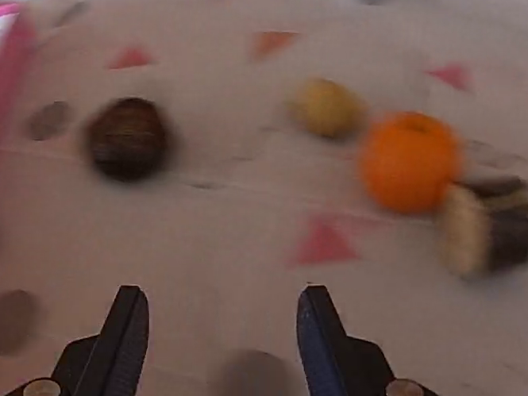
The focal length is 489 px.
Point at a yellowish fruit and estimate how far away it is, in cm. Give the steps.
Location: (326, 107)
Opposite edges: (302, 87), (356, 134)
Apparent span = √((356 − 302)² + (134 − 87)²) = 72 px
Actual span ≈ 3.3 cm
Distance = focal length × actual span / apparent span = 489 × 3.3 / 72 = 22.4 cm
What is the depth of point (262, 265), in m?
0.18
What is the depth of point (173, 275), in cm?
18.7
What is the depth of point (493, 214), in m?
0.14
